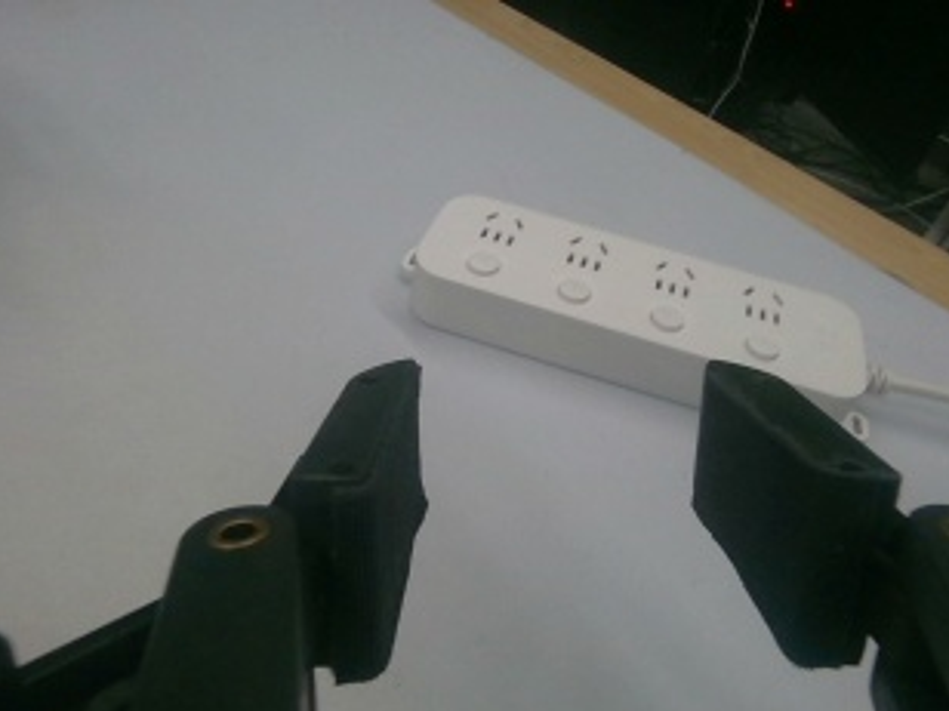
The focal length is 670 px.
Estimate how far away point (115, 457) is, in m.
0.244
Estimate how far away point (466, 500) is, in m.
0.252
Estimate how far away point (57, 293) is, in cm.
29.4
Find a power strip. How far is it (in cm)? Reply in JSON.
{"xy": [583, 300], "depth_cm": 28.8}
